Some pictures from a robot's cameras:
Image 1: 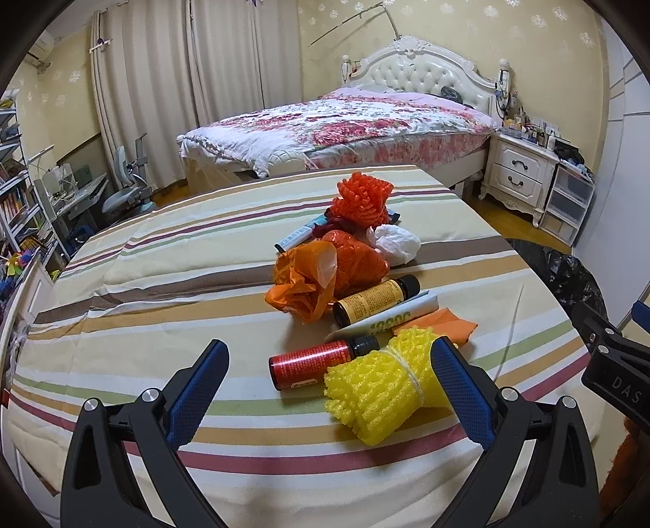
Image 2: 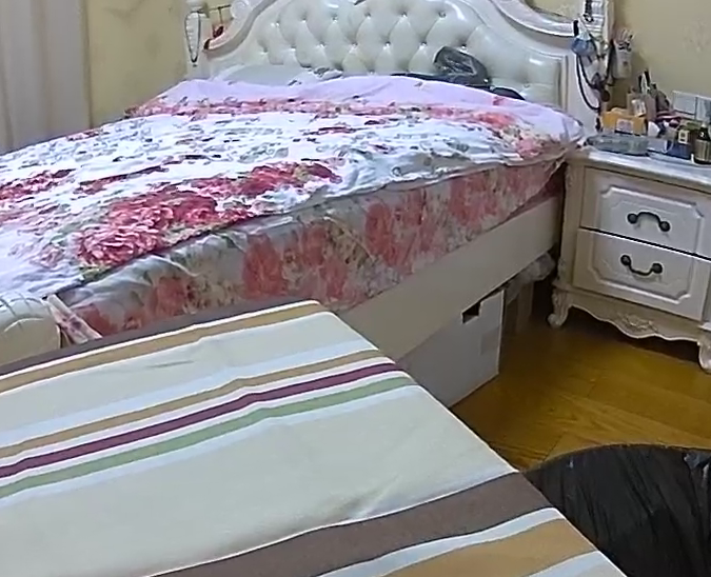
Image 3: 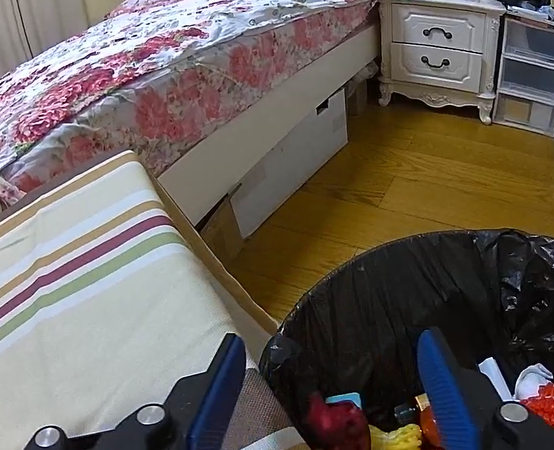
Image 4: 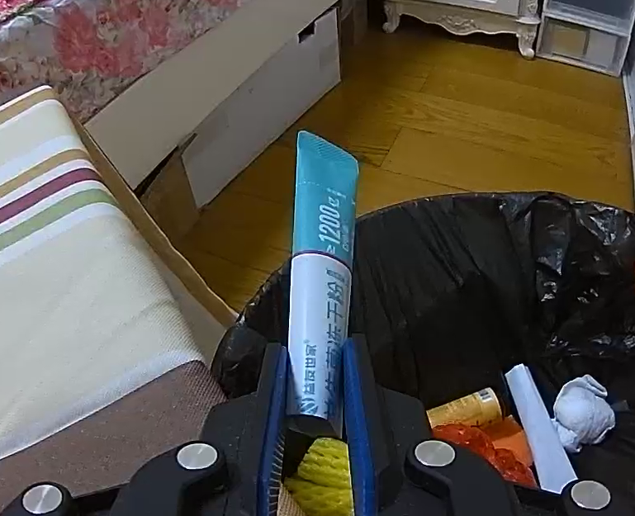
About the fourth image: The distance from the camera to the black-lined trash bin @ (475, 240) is 294 mm.
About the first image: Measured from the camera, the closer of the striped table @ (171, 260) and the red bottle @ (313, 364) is the red bottle.
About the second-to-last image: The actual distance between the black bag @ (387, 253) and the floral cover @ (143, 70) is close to 580 mm.
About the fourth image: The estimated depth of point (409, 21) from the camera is 1677 mm.
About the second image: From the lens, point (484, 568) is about 236 mm away.
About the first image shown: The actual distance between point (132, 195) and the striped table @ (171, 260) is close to 1975 mm.
